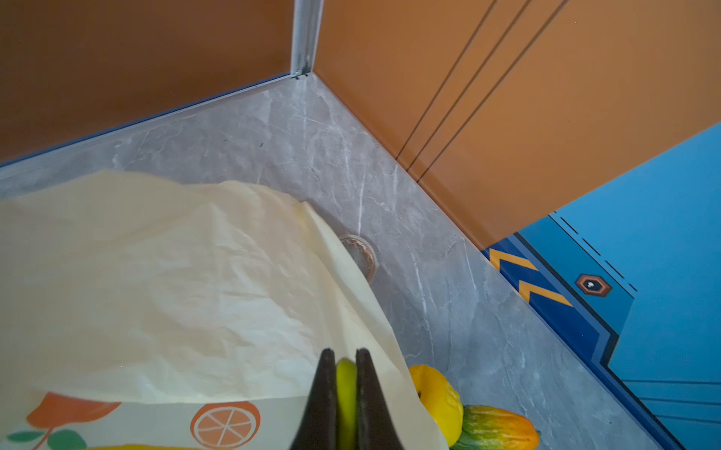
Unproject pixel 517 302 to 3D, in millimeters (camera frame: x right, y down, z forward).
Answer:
(335, 160, 511)

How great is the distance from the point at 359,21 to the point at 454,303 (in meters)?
0.548

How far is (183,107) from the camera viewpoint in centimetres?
53.0

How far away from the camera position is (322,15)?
0.566 metres

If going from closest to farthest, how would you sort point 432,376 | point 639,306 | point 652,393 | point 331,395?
point 331,395
point 432,376
point 639,306
point 652,393

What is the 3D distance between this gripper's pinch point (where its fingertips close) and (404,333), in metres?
0.360

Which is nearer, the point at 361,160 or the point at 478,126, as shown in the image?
the point at 478,126

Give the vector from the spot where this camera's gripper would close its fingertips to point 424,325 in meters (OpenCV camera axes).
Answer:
(0.126, 0.123, 0.341)

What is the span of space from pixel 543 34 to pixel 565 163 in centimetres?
17.2

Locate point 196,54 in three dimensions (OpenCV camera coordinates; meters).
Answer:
(-0.294, -0.291, 0.478)

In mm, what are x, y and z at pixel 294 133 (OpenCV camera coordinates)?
(-123, -169, 538)

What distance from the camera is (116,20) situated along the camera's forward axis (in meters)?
0.372

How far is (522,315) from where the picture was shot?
1.642 ft

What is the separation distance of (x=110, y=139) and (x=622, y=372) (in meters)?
0.996

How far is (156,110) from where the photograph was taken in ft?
1.635

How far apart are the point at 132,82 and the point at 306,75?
1.180 ft

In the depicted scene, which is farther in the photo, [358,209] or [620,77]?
[358,209]

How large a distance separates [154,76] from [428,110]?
1.671 ft

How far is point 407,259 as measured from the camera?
0.482m

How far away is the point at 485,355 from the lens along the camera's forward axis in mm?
443

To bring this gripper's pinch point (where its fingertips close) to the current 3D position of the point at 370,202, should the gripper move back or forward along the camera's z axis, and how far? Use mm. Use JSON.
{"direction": "forward", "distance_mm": 421}

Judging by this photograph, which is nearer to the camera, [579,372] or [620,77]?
[620,77]

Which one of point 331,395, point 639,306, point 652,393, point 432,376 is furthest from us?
point 652,393

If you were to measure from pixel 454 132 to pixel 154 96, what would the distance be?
22.60 inches

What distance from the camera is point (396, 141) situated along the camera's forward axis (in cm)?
58.8

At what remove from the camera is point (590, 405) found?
45.7 cm

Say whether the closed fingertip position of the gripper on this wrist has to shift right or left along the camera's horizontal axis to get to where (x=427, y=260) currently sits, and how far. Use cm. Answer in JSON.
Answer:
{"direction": "right", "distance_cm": 14.9}
